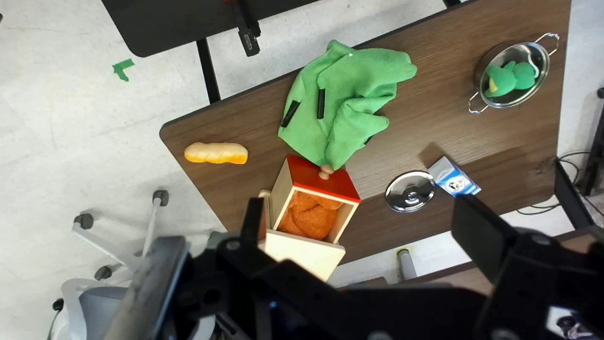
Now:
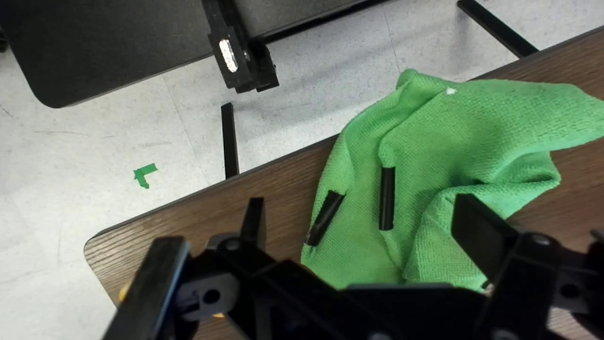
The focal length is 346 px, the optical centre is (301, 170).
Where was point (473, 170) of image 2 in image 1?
[360, 91]
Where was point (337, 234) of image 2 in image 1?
[296, 121]
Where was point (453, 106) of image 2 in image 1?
[351, 61]
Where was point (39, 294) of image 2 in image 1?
[41, 173]
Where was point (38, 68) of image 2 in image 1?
[130, 34]
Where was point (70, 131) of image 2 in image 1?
[44, 27]
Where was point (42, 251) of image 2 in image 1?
[37, 138]
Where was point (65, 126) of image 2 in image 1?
[38, 23]
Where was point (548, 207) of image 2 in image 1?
[398, 105]
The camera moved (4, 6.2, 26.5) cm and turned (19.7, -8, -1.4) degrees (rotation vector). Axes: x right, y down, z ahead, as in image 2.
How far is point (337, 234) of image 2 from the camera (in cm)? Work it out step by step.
Same point in image 1: (296, 121)
Lens distortion: small
Corrected for the turn = (296, 121) rotated by (-19.7, 8, 1.4) degrees = (345, 242)
Disparity in x = 345 − 337 = 8 px, too small to triangulate
Estimated depth ≈ 28.0 cm
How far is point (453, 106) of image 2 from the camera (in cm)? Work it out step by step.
Same point in image 1: (351, 61)
Lens distortion: small
Corrected for the turn = (351, 61) rotated by (-19.7, 8, 1.4) degrees = (400, 184)
Disparity in y = 184 − 106 = 78 px
Pixels from centre = 184 − 170 = 14 px
Depth = (focal length × move down − pixels from centre × move ahead) ÷ disparity = (346 × 6.2 − 14 × 26.5) ÷ 78 = (2145.2 − 371) ÷ 78 = 1774.2 ÷ 78 = 22.7 cm
